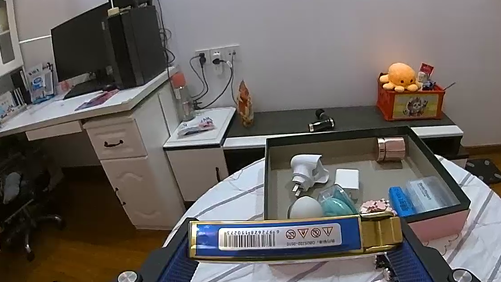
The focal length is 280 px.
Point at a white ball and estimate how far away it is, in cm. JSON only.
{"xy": [304, 208], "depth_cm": 32.7}
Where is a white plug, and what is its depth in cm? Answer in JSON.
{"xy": [309, 172], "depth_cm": 43.7}
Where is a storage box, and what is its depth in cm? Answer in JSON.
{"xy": [349, 149], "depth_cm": 51.9}
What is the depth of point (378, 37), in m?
1.330
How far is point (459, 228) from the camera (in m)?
0.330
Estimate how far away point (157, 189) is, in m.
1.171
